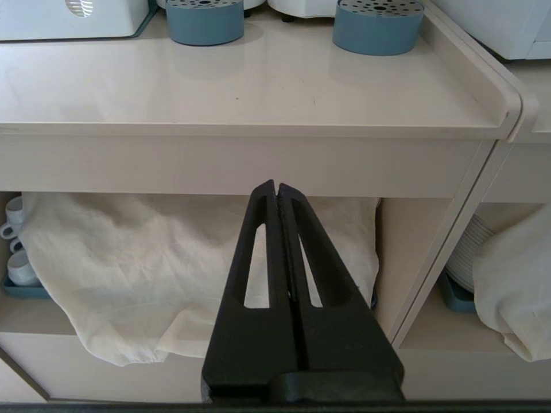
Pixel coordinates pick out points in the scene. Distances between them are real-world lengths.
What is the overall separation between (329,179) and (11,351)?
808mm

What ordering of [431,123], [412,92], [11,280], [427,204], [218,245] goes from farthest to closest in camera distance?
1. [11,280]
2. [218,245]
3. [427,204]
4. [412,92]
5. [431,123]

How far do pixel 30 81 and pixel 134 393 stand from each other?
0.792 meters

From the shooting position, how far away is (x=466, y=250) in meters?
0.759

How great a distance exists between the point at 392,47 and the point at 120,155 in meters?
0.384

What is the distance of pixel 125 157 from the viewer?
0.416 meters

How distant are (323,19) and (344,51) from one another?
5.65 inches

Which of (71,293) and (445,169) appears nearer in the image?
(445,169)

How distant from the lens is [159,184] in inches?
17.64

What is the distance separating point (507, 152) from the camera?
42.2 cm

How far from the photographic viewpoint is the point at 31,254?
0.698 metres

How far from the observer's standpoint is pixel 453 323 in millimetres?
785

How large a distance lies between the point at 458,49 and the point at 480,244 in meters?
0.383

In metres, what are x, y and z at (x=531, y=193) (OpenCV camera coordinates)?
(0.297, -0.015, 0.464)

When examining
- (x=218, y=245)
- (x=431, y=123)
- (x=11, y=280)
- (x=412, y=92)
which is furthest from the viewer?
(x=11, y=280)

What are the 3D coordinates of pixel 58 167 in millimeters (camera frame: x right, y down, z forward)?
(-258, -46, 426)

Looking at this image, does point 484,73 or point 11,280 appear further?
point 11,280

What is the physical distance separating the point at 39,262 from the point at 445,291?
83.3 cm

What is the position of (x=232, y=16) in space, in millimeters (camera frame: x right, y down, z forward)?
(-63, -276, 544)

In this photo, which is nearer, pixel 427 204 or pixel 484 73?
pixel 484 73

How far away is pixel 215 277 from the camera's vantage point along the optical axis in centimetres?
69.9

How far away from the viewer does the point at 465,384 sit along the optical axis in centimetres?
84.6

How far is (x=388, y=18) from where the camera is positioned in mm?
504
